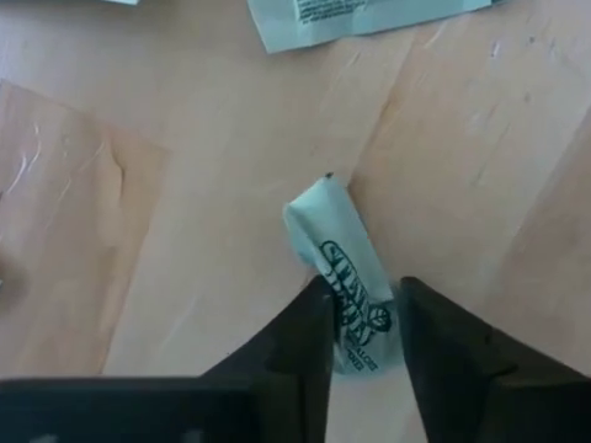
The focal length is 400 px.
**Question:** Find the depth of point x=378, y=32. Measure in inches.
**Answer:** Roughly 3 in

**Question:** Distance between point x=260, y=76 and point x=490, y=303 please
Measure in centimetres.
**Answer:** Roughly 8 cm

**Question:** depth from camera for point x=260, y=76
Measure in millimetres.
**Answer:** Roughly 94 mm

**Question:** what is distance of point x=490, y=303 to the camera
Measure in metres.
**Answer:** Roughly 0.10 m

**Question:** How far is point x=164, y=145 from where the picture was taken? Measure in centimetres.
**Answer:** Roughly 10 cm

